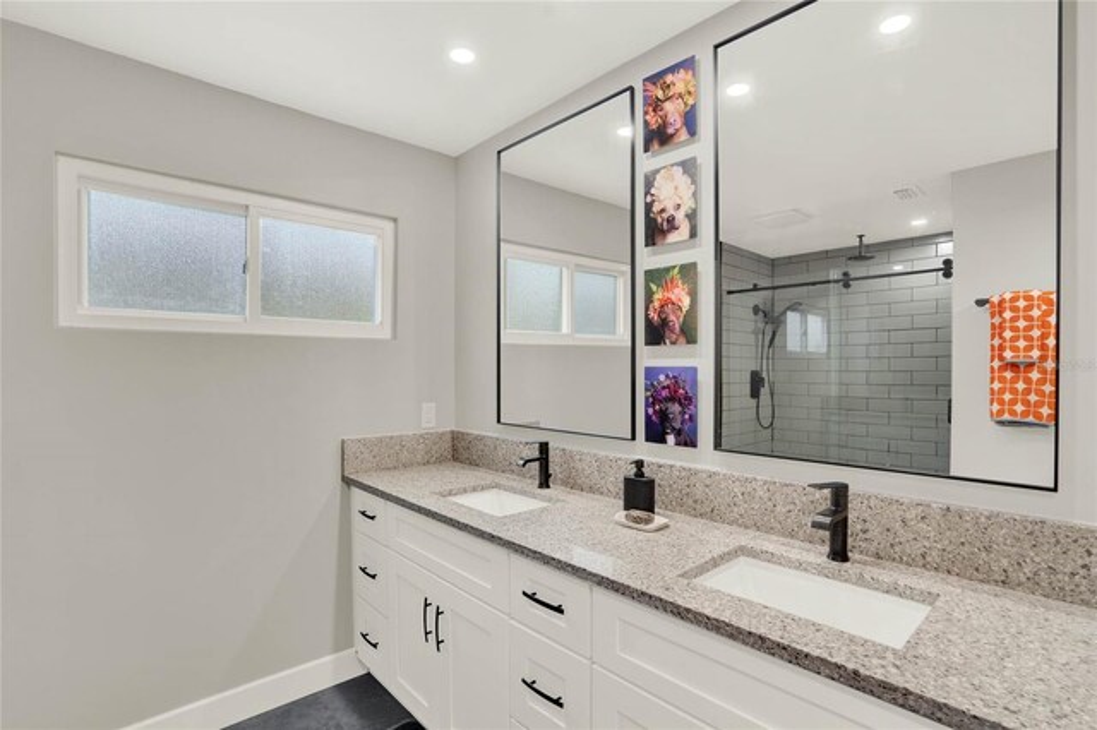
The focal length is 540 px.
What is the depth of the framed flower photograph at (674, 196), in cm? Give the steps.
Edge pixels: (671, 163), (671, 245)
Real span ≈ 28.4 cm
Apparent span = 245 − 163 = 82 px
Distance from the camera = focal length × real span / apparent span = 540 × 28.4 / 82 = 187.0 cm
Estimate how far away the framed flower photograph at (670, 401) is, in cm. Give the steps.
Edge pixels: (670, 366), (670, 445)
Real span ≈ 27.5 cm
Apparent span = 445 − 366 = 79 px
Distance from the camera = focal length × real span / apparent span = 540 × 27.5 / 79 = 188.0 cm
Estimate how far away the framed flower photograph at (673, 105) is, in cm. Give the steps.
Edge pixels: (669, 66), (671, 148)
Real span ≈ 28.3 cm
Apparent span = √((671 − 669)² + (148 − 66)²) = 82 px
Distance from the camera = focal length × real span / apparent span = 540 × 28.3 / 82 = 186.4 cm
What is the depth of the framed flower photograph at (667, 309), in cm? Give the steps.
Edge pixels: (670, 265), (670, 345)
Real span ≈ 27.7 cm
Apparent span = 345 − 265 = 80 px
Distance from the camera = focal length × real span / apparent span = 540 × 27.7 / 80 = 187.0 cm
